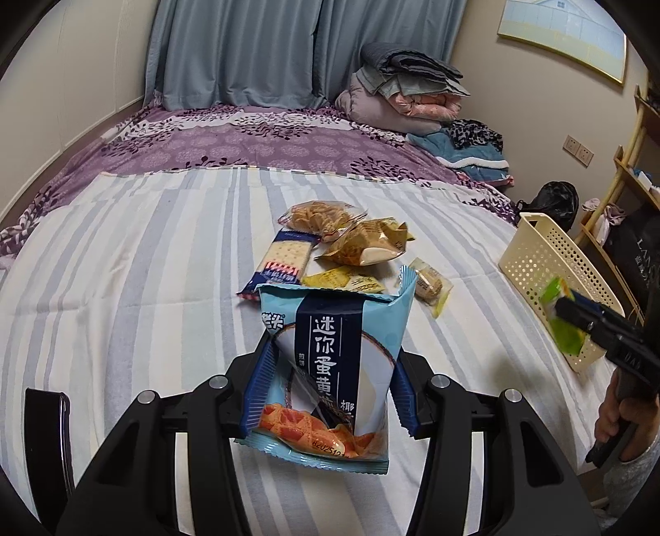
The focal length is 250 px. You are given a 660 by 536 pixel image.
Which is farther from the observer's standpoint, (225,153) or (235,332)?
(225,153)

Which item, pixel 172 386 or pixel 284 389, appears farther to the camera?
pixel 172 386

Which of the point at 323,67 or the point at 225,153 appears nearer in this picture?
the point at 225,153

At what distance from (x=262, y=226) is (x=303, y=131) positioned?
78.3 centimetres

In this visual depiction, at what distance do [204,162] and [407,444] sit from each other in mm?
748

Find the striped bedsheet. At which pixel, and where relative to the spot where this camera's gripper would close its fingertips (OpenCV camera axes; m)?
[123,288], offset (-0.226, -0.015, 0.085)

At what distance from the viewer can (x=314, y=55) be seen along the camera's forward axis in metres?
1.028

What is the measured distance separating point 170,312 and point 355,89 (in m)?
1.497

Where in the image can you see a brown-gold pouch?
[363, 248]

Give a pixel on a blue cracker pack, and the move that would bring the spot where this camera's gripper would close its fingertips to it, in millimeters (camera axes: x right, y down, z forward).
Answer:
(285,260), offset (-44, -45, 137)

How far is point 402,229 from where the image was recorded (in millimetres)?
288

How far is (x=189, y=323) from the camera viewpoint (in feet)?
0.693

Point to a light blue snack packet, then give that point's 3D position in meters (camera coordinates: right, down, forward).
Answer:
(334, 362), at (0.003, 0.032, 0.085)

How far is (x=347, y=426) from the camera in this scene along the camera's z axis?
8.7cm

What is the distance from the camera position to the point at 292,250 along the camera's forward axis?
0.282 m

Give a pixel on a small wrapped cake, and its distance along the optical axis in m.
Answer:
(429, 284), 0.279 m

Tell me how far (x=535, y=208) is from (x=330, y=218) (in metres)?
1.058

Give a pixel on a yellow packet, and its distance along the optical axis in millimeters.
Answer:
[346,280], 271 millimeters

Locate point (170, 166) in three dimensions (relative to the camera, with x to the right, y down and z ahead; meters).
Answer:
(-0.433, -0.287, 0.564)

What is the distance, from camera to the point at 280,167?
2.151 feet

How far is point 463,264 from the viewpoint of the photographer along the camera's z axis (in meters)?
0.359

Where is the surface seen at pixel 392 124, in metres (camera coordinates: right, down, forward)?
(0.362, -0.802, 1.203)

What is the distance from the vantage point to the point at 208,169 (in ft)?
1.838
